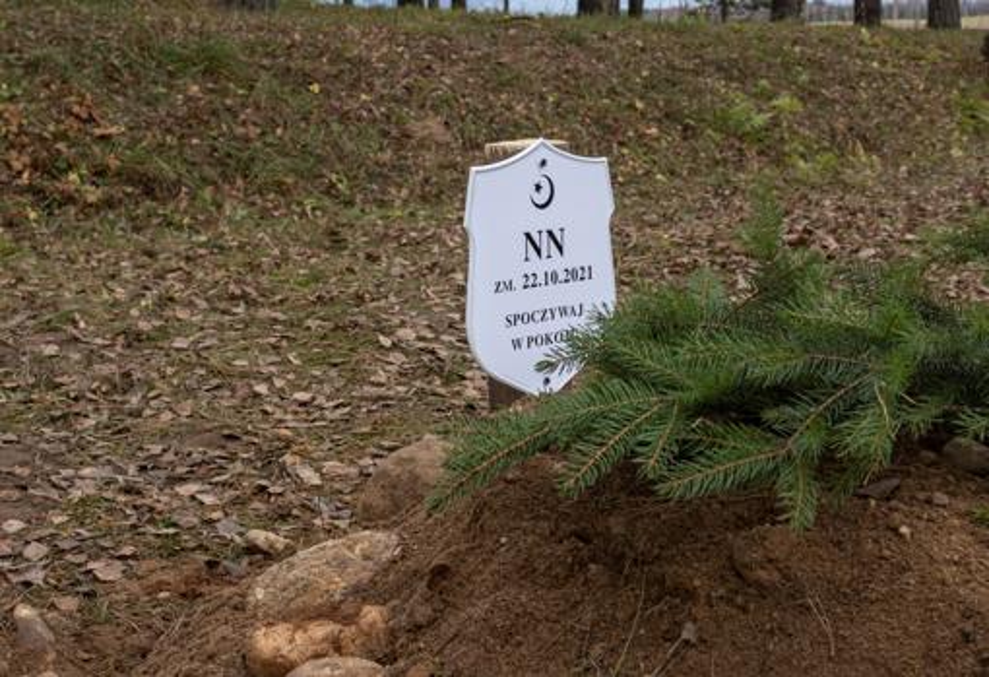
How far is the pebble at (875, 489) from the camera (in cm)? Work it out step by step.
Edges: (857, 495), (900, 481)
Real size: about 10.1 cm
Size in pixels = sqrt((900 - 857)^2 + (495 - 481)^2) = 45 px
Focal length: about 1230 px
Distance from the camera = focal length * real size / size in pixels = 1230 * 10.1 / 45 = 276.1 cm
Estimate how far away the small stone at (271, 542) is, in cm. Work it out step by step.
Edges: (243, 535), (292, 548)
Real size: about 16.4 cm
Size in pixels = sqrt((292 - 243)^2 + (548 - 535)^2) = 51 px
Distance from the camera = focal length * real size / size in pixels = 1230 * 16.4 / 51 = 395.5 cm
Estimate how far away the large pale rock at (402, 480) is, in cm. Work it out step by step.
Edges: (356, 509), (450, 445)
Real size: about 36.9 cm
Size in pixels = sqrt((450 - 356)^2 + (509 - 445)^2) = 114 px
Distance from the camera = focal length * real size / size in pixels = 1230 * 36.9 / 114 = 398.1 cm
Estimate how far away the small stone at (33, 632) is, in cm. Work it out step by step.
Edges: (15, 605), (47, 655)
Real size: about 16.4 cm
Size in pixels = sqrt((47 - 15)^2 + (655 - 605)^2) = 59 px
Distance from the camera = focal length * real size / size in pixels = 1230 * 16.4 / 59 = 341.9 cm
